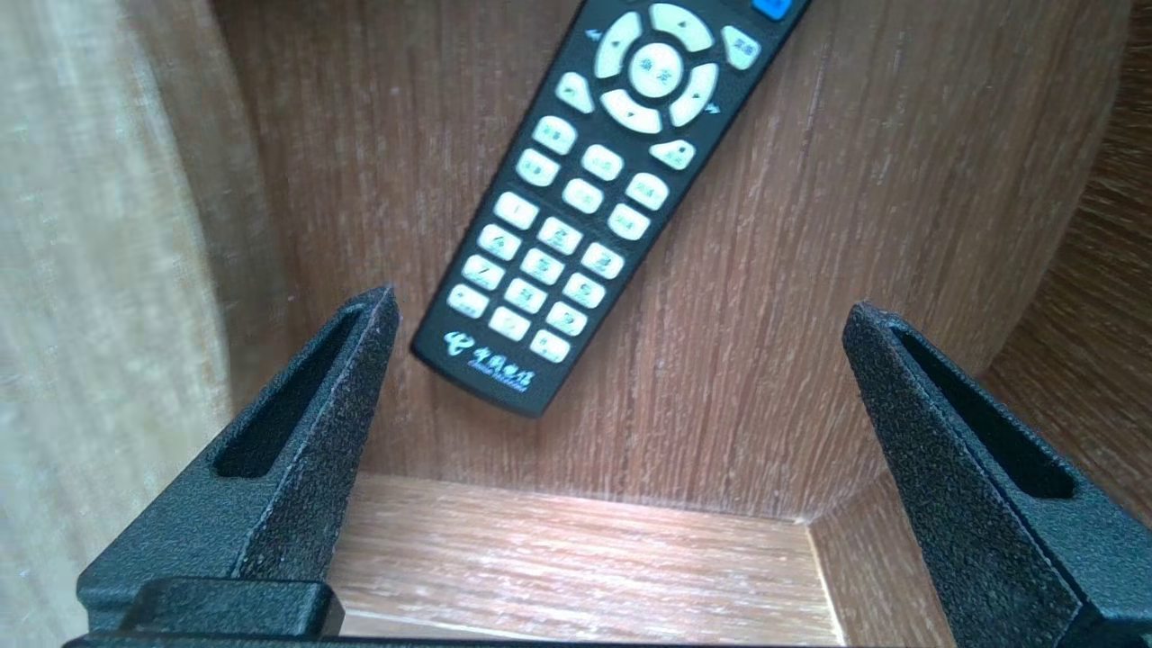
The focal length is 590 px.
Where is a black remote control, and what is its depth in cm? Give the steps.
Position in the image: (658, 68)
Edge pixels: (523, 121), (669, 216)
Size in the image = √((669 - 523)² + (216 - 121)²) = 174 px
Physical size ≈ 4.8 cm
Distance = focal length × physical size / size in the image = 590 × 4.8 / 174 = 16.3 cm
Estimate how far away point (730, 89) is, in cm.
15.1
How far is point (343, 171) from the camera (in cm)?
18.7
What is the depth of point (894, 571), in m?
0.197
